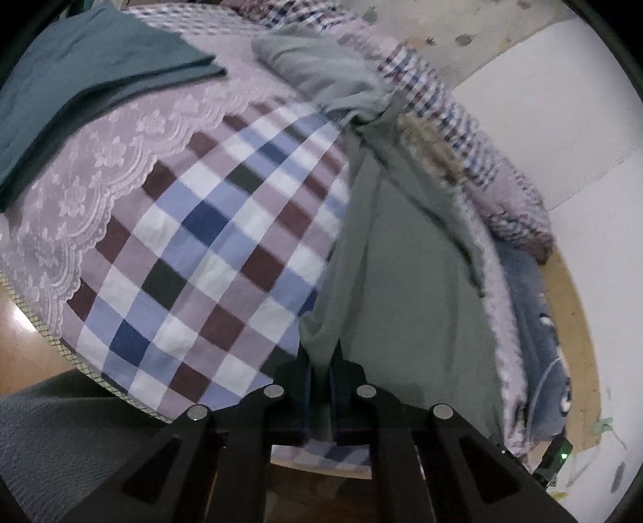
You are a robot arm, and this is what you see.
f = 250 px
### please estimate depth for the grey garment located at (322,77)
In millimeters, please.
About 293 millimeters.

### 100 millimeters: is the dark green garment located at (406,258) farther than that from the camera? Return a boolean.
True

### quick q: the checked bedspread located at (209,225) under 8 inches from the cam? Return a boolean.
True

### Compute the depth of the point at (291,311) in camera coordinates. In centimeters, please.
About 16.7 centimeters.

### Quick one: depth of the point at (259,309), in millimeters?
About 158 millimeters.

